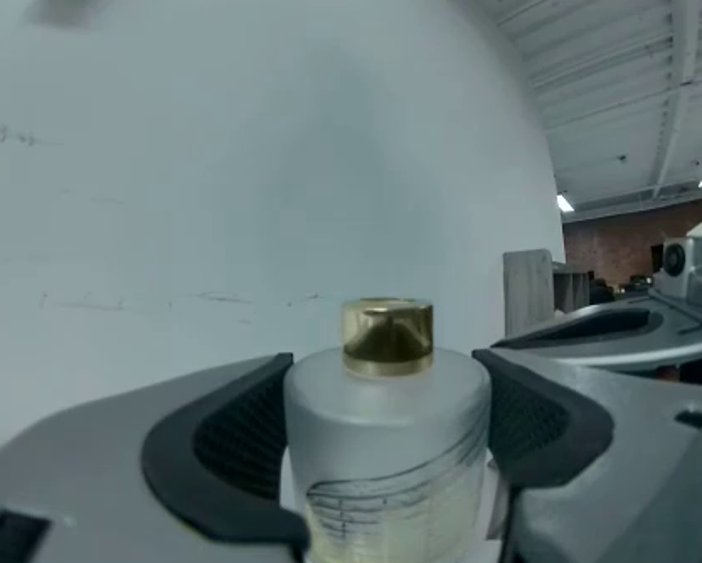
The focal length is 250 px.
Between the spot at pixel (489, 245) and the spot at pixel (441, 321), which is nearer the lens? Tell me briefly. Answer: The spot at pixel (441, 321), by the look of it.
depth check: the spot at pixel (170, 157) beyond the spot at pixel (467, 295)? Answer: no
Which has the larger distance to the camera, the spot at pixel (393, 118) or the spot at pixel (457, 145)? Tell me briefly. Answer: The spot at pixel (457, 145).
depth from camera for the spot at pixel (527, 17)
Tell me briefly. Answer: Maybe 84.2 centimeters.
